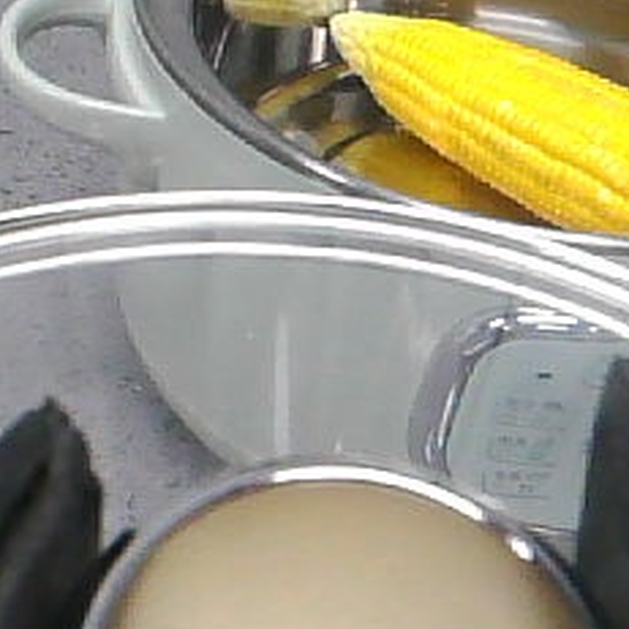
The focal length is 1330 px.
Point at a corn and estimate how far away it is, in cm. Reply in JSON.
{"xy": [592, 153], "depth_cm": 40.1}
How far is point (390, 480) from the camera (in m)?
0.108
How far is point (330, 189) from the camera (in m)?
0.302
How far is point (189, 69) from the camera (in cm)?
33.7
